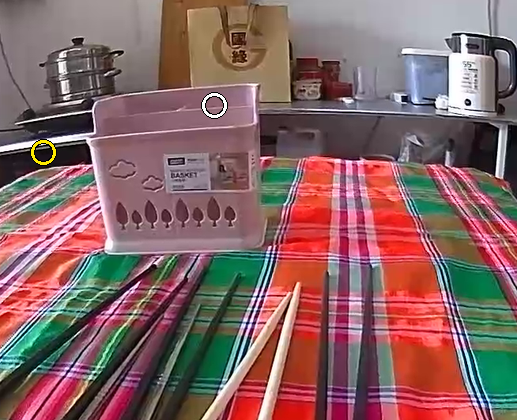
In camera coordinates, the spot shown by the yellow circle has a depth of 1559 mm.
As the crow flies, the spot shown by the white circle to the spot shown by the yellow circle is 1288 mm.
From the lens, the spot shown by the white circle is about 475 mm away.
